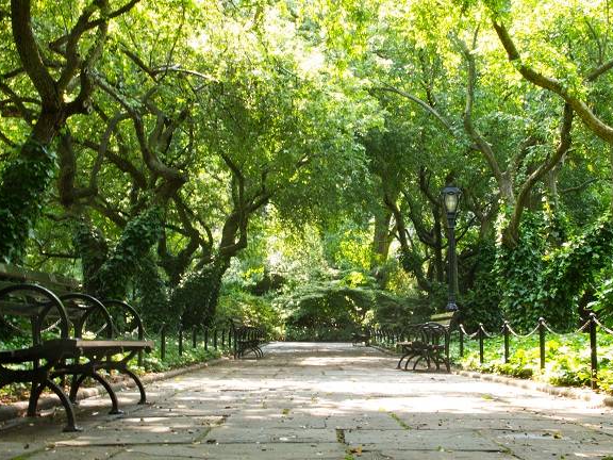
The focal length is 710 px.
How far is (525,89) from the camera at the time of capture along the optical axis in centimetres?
2060

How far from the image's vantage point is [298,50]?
56.0 ft

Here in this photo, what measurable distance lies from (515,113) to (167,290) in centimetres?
1373

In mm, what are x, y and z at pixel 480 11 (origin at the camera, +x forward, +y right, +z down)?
(13520, 3305, -4155)

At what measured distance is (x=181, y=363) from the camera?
1394 centimetres

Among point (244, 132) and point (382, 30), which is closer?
point (244, 132)

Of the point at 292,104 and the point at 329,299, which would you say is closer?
the point at 292,104

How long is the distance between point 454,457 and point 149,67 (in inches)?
474

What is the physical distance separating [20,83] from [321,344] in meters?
22.2

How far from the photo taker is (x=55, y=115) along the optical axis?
11014mm

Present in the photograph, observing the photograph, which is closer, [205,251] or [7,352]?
[7,352]

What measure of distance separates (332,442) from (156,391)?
4.89 meters

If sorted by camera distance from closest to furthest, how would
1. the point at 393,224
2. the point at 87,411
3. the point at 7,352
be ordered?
the point at 7,352 → the point at 87,411 → the point at 393,224

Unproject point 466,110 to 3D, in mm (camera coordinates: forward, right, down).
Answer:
(20894, 4702, -3516)

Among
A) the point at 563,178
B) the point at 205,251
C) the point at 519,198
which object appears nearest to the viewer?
the point at 519,198

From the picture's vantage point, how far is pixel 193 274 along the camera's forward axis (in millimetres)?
21824

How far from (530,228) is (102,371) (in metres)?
14.7

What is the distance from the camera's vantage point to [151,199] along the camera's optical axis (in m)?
17.3

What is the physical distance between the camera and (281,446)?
4.65 meters

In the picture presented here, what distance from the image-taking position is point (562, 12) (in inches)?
670

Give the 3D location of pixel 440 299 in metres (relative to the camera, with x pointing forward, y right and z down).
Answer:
(27.27, 5.12, 2.67)

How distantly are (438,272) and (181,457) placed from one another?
26.4 metres

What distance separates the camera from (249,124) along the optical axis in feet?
53.2
